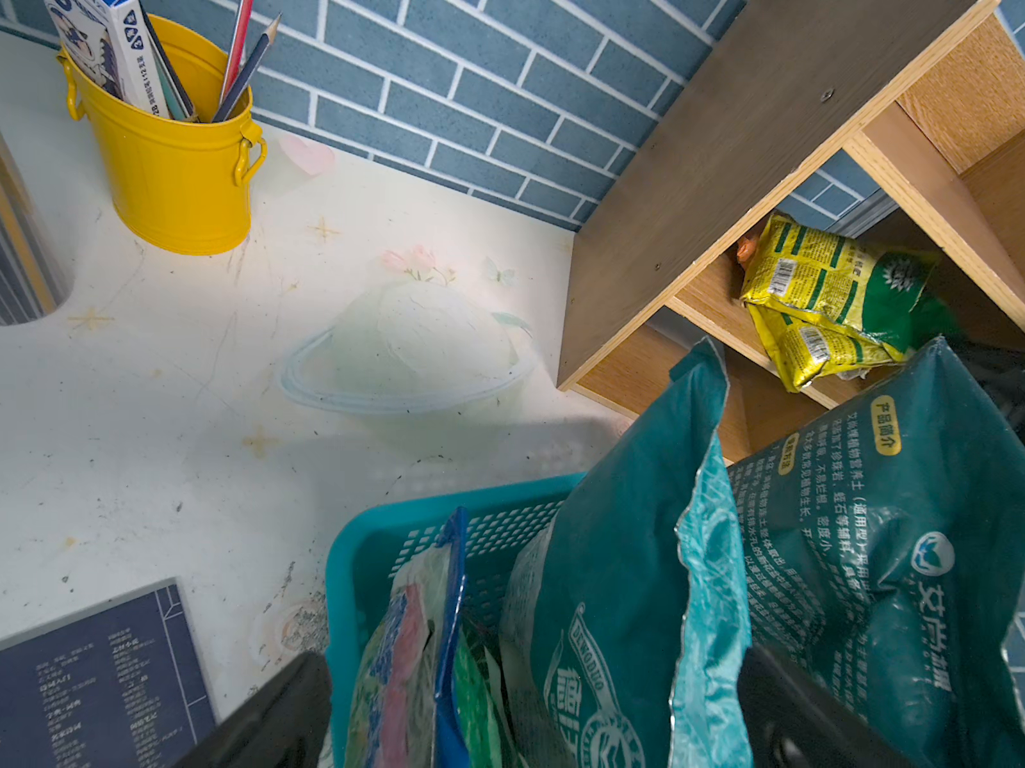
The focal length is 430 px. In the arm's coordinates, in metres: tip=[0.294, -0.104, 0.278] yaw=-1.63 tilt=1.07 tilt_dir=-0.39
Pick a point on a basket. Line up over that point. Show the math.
Basket: at (361, 552)
Going straight down, the gripper lands at: (341, 664)
Error right in the image ~ -0.012 m, after correcting for the viewing angle (in raw pixels, the point is right of the landing spot)
Error up in the image ~ 0.054 m
Image right, in the arm's axes = (cos(yaw), sin(yaw)) = (cos(-1.63), sin(-1.63)) = (-0.059, -0.998)
Image up, in the arm's axes = (-sin(yaw), cos(yaw)) = (0.998, -0.059)
Move = error right * image right + error up * image up = -0.012 * (-0.059, -0.998) + 0.054 * (0.998, -0.059) = (0.055, 0.009) m
Goal = tip + move = (0.294, -0.104) + (0.055, 0.009) = (0.349, -0.095) m
Distance to move = sqrt(0.055**2 + 0.009**2) = 0.056 m
Lined up already (within 0.02 m)? 0.056 >= 0.02, so no
